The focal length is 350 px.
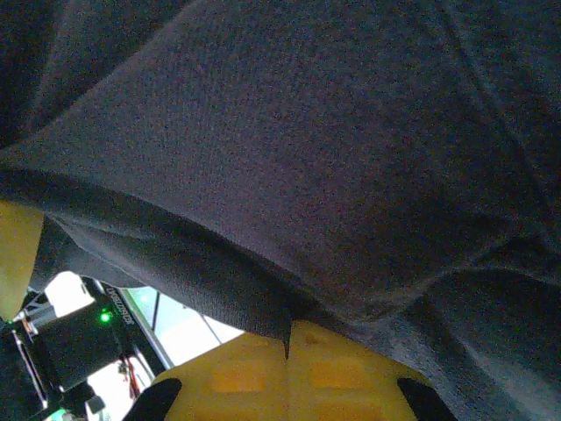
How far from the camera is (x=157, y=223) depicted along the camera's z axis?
10.0 centimetres

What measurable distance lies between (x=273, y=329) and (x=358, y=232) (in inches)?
1.23

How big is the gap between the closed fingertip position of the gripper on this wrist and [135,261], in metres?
0.052

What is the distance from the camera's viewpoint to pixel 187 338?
9.27 inches

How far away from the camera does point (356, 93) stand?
0.071 m

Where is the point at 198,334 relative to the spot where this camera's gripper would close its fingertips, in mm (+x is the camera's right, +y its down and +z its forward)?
(-54, 41, 124)

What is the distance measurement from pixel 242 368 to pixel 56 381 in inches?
11.90

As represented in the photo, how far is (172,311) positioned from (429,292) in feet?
0.641

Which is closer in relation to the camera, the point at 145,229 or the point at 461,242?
the point at 461,242

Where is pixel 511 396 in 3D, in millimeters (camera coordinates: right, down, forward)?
(53, 42, 78)

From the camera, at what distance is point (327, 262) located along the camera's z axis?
0.086m

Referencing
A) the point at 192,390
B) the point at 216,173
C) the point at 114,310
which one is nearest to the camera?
the point at 192,390

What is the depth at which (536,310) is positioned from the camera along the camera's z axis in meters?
0.070

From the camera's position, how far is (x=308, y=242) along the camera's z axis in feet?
0.282

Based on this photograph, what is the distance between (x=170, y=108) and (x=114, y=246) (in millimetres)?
51

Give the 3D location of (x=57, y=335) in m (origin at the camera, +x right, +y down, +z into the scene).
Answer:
(-0.193, 0.105, 0.296)

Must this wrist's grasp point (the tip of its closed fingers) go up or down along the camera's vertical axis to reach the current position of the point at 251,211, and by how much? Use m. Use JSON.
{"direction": "up", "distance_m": 0.035}

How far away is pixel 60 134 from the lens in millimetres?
89

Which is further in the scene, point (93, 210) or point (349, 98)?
point (93, 210)

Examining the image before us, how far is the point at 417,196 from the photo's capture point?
0.075 m

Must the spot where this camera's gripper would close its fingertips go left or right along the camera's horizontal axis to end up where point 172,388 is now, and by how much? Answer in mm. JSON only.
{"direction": "left", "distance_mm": 21}

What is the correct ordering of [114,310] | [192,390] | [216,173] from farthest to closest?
[114,310] → [216,173] → [192,390]

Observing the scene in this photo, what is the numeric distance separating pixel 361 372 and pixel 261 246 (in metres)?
0.039

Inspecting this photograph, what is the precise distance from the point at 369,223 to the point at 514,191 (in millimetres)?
29

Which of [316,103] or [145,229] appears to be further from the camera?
[145,229]

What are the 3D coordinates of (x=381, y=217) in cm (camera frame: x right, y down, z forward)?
(2.3, 0.1, 7.9)

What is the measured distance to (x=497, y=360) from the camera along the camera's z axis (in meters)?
0.078
